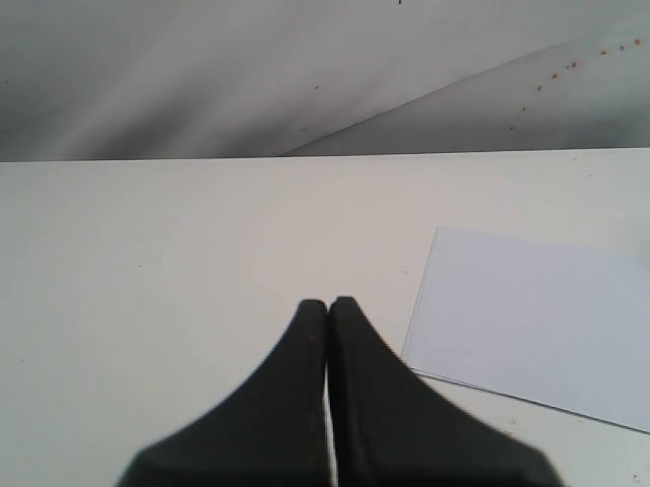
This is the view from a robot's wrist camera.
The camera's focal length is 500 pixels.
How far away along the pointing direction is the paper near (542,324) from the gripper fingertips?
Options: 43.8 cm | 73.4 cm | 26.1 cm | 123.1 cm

26.1 cm

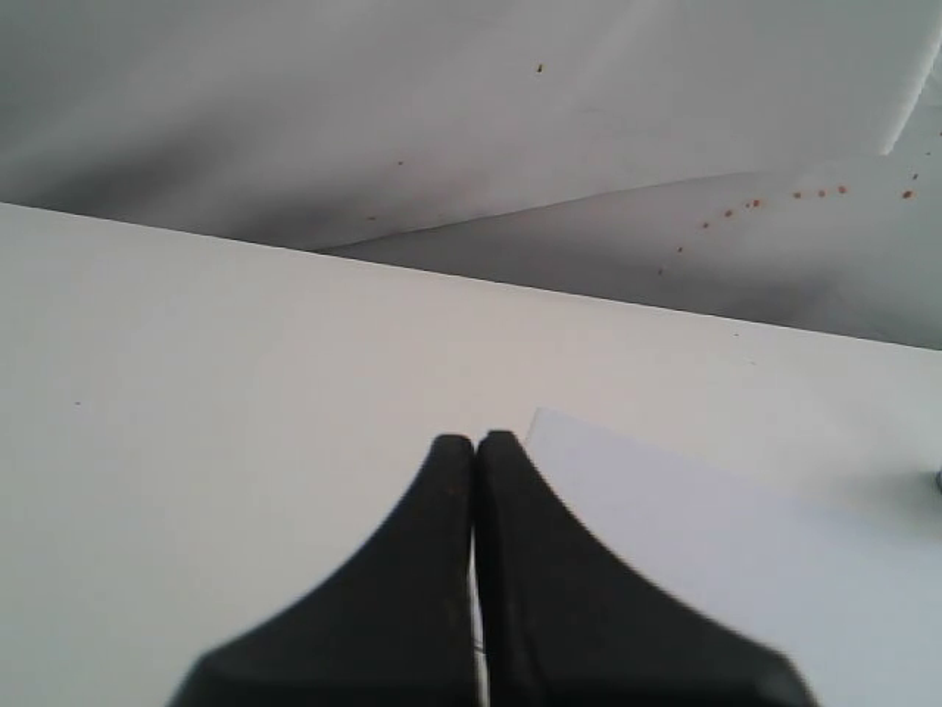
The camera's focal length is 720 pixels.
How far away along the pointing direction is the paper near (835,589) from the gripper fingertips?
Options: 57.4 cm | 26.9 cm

26.9 cm

